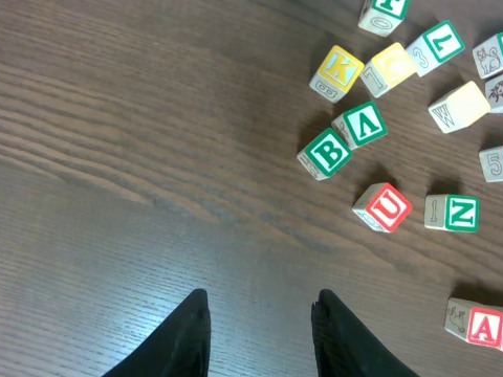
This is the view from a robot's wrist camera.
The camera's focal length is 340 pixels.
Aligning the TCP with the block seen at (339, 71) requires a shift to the right.
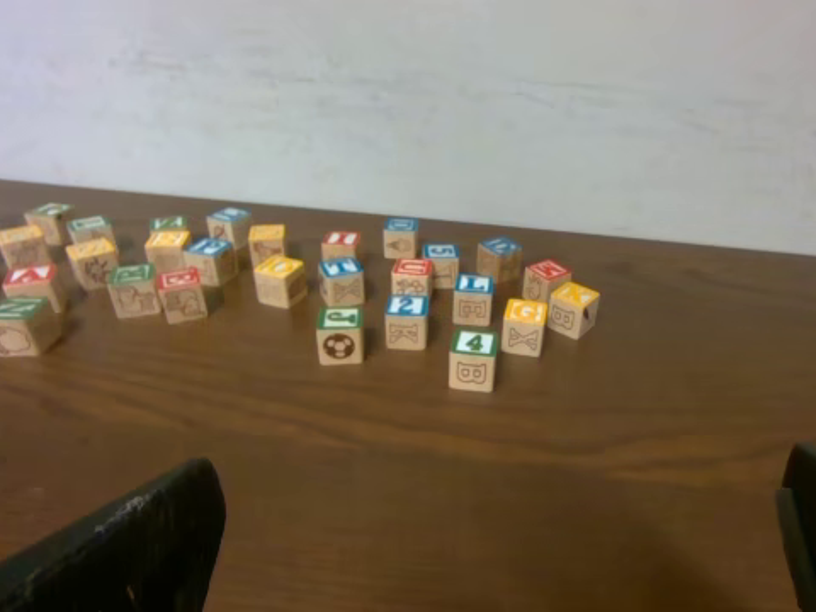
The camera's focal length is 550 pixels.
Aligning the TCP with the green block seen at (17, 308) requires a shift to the left.
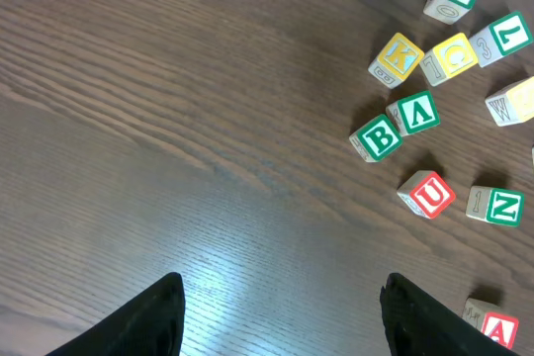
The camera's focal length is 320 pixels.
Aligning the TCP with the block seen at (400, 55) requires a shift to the right.
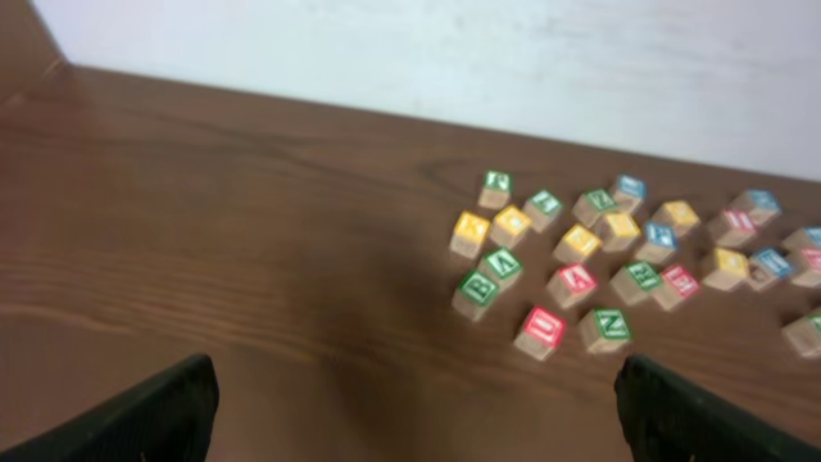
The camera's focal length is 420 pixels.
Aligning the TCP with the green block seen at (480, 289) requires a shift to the right.
